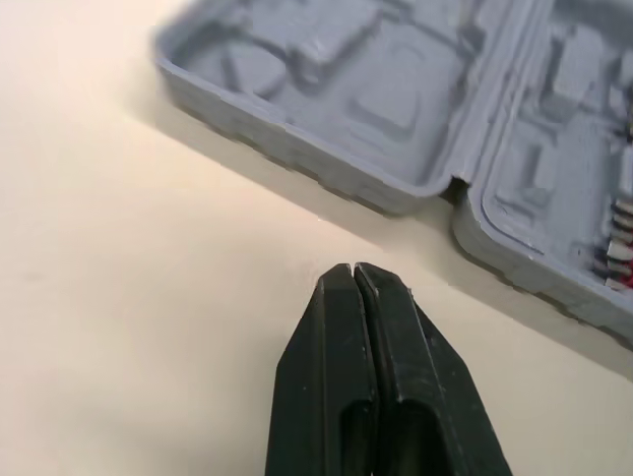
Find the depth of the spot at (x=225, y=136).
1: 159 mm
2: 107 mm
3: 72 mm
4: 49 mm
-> 1
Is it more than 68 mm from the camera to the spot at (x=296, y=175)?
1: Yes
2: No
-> 1
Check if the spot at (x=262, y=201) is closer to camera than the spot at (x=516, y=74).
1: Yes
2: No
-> 1
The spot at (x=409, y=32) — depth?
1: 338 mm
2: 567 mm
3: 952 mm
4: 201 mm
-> 4
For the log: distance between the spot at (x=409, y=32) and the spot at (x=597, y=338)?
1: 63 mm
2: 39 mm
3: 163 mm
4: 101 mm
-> 3
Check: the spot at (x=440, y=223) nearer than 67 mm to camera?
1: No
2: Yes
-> 1
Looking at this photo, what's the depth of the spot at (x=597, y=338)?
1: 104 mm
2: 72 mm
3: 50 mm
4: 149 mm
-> 4
